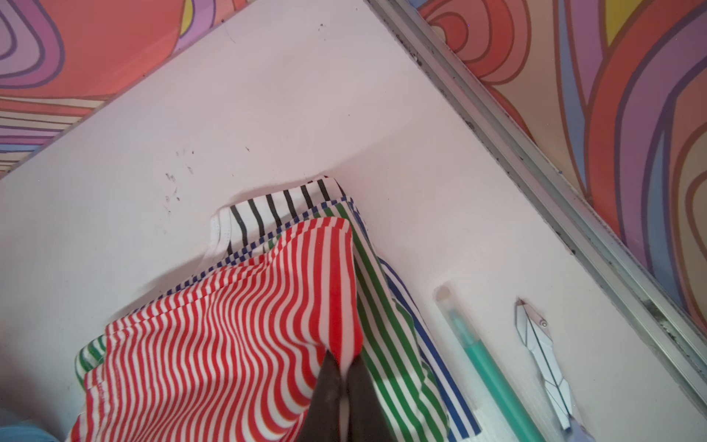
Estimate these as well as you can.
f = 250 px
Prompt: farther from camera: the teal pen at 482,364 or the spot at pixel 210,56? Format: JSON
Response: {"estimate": "spot at pixel 210,56"}

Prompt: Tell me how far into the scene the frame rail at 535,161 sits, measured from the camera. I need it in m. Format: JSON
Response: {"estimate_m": 0.239}

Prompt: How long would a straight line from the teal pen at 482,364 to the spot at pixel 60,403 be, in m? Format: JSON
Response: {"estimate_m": 0.405}

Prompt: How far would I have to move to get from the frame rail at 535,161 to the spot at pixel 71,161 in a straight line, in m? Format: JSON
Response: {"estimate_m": 0.552}

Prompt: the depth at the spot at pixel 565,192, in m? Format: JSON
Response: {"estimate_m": 0.230}

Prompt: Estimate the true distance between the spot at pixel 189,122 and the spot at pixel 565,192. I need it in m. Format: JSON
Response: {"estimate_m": 0.413}

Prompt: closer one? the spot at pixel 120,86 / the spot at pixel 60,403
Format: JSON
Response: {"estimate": "spot at pixel 60,403"}

